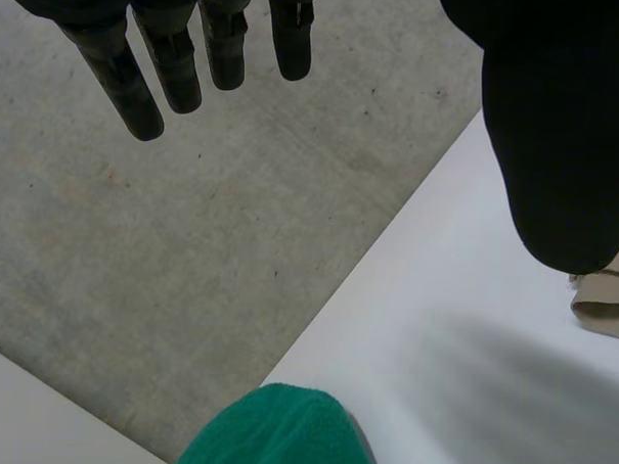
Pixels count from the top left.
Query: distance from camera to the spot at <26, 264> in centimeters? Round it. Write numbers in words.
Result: sixty-one centimetres
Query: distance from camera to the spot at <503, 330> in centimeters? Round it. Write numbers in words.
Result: thirty centimetres
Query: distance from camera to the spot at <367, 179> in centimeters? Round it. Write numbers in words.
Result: sixty-nine centimetres
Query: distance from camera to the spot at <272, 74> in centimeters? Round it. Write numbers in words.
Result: sixty-five centimetres
